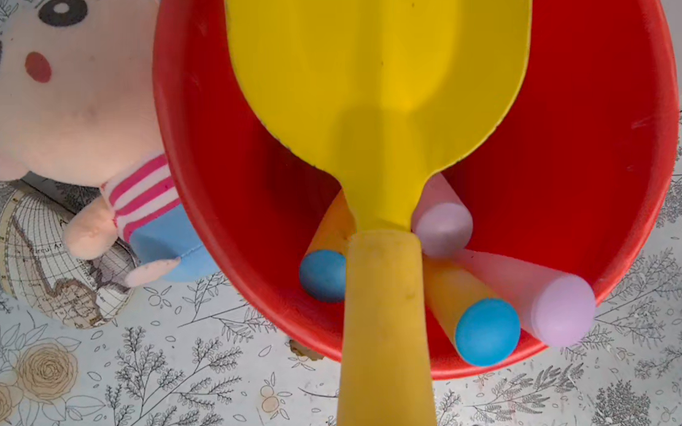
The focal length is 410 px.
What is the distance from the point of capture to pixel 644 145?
6.89 inches

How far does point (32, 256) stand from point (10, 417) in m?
0.120

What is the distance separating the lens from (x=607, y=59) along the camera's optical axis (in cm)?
19.3

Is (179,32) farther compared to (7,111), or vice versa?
(7,111)

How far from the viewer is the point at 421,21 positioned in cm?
12.0

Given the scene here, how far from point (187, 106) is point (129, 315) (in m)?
0.218

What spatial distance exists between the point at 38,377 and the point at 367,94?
1.062 ft

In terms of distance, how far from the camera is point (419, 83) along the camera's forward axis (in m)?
0.122

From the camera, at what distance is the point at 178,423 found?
0.315 meters

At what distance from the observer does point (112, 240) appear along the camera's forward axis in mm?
267

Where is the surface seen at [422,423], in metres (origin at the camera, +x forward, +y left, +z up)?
(0.075, -0.016, -0.037)

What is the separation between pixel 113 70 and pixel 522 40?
20.7 cm

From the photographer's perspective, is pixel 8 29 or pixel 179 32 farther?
pixel 8 29

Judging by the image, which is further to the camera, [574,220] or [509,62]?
[574,220]

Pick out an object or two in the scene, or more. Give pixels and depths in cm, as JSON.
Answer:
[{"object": "hand trowel", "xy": [374, 35], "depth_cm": 12.0}, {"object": "bucket", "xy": [661, 130], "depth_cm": 16.9}]

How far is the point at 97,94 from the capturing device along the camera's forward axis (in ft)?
0.760

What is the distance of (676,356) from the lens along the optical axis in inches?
13.71

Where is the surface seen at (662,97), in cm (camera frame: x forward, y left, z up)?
(17.0, -14.0, 4.7)
